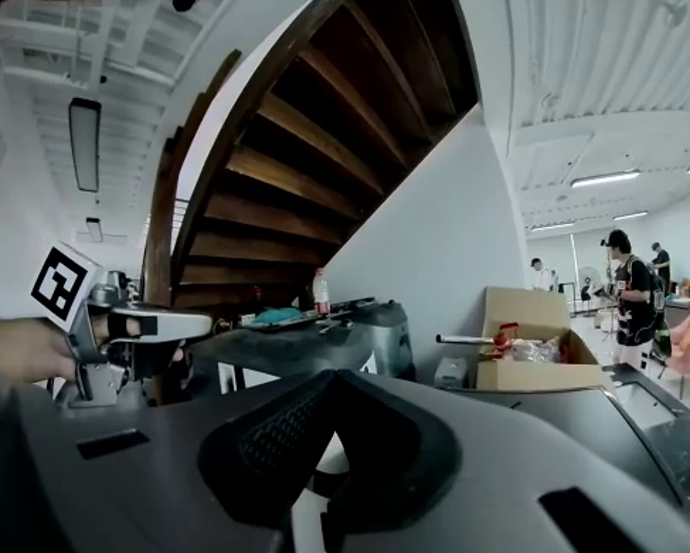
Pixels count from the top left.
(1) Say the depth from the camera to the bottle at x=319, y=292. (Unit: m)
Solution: 0.872 m
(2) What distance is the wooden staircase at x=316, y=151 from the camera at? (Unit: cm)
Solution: 99.9 cm
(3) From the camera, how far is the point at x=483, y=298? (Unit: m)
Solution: 1.370 m
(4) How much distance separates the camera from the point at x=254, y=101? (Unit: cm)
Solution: 62.6 cm
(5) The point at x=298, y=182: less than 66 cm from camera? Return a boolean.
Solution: false
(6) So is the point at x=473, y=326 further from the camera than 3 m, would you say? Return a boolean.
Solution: false
